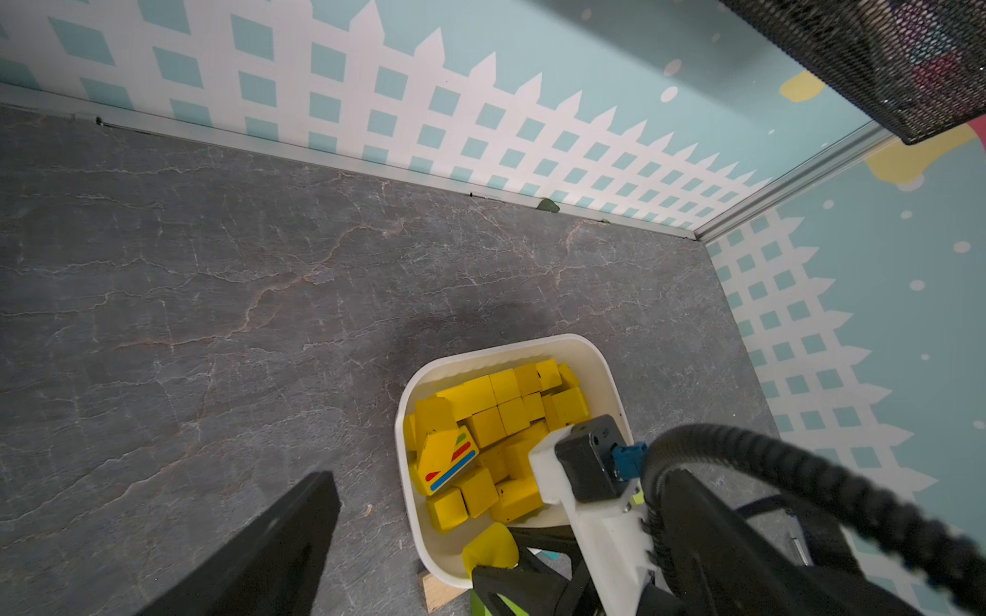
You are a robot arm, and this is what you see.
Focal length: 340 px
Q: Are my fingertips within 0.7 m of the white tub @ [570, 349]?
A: Yep.
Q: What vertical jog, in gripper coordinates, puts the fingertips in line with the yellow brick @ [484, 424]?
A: Down 0.166 m.
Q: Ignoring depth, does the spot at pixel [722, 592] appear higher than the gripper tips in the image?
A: Nope.
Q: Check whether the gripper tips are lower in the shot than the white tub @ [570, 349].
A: Yep.
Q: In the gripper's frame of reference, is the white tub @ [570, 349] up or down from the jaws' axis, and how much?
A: Down 0.140 m.
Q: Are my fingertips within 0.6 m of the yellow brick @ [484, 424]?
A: Yep.
